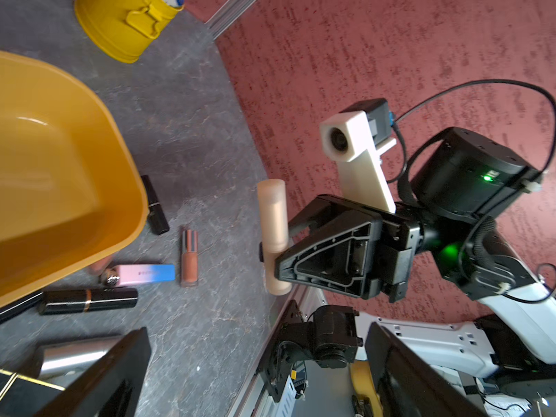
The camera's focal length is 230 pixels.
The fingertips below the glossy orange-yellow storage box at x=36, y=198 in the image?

Yes.

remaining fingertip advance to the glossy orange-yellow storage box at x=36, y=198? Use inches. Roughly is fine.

It's 5 inches.

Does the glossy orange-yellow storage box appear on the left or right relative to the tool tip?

From what I can see, left.

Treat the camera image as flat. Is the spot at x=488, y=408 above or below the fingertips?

In the camera image, the spot at x=488, y=408 is below the fingertips.

